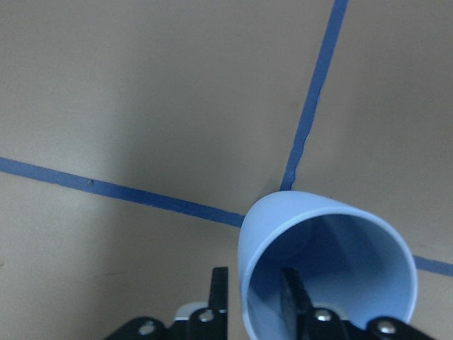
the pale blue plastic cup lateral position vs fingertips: 0.063 m to the right.
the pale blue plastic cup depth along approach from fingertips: 0.036 m.
